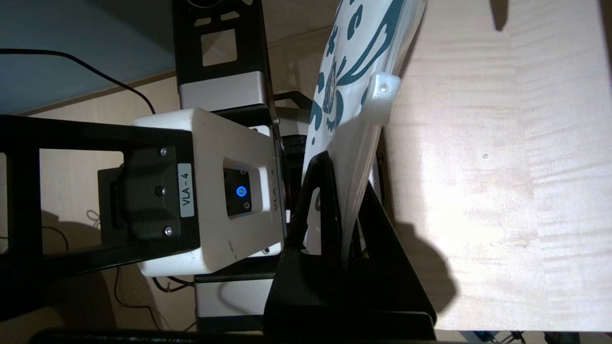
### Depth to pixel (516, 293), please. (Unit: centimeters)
30.0 centimeters

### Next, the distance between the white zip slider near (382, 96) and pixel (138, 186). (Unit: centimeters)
21.4 centimeters

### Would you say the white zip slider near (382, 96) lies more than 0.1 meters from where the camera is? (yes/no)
No

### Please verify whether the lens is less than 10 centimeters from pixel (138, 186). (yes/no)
No

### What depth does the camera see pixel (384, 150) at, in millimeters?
342 millimeters

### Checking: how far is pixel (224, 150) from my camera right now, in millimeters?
301 millimeters

